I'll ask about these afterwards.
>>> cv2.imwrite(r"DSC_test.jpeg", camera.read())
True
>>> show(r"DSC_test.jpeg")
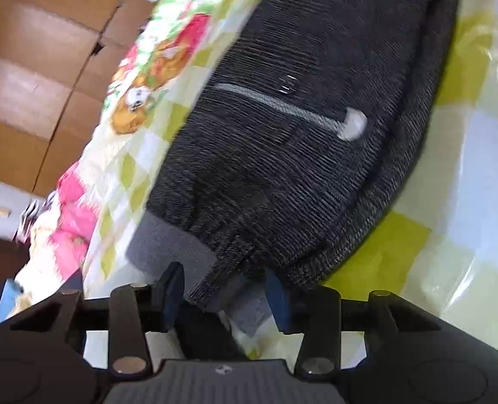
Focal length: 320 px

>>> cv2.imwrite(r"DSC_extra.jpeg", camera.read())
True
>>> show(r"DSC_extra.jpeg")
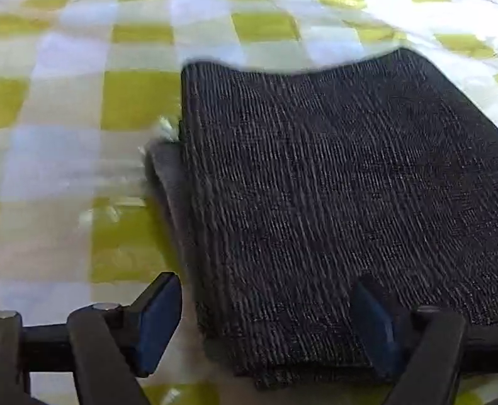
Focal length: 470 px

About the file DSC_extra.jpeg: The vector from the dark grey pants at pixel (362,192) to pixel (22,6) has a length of 39.9 cm.
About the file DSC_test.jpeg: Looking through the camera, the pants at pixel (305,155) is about 16.7 cm away.
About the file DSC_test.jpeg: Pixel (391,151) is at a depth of 14.3 cm.
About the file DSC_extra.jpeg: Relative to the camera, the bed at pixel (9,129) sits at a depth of 26.7 cm.
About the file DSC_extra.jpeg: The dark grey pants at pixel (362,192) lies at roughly 21.4 cm from the camera.
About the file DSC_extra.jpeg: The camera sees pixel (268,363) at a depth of 14.3 cm.
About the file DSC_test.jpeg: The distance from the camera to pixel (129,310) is 8.3 cm.
